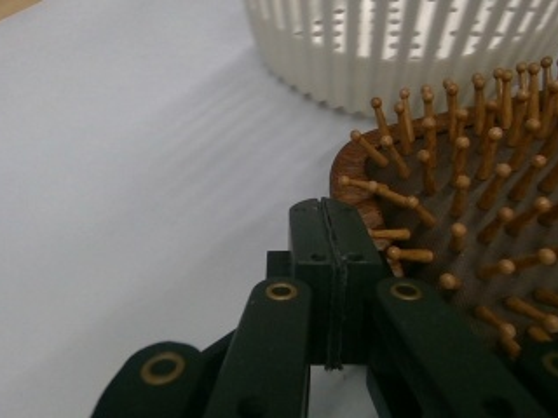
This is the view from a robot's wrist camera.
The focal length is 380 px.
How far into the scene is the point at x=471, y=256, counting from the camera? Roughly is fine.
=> 3 inches
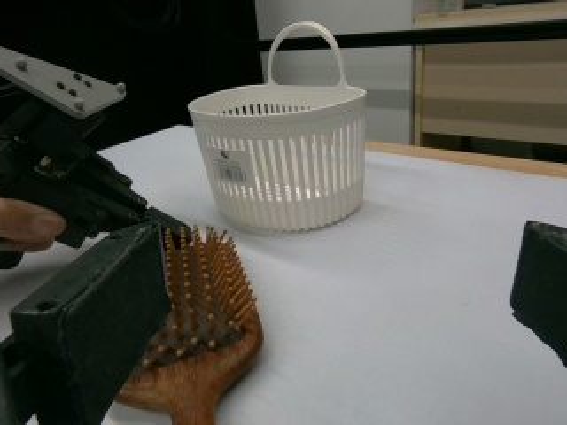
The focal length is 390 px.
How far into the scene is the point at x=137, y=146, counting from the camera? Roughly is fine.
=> 25 inches
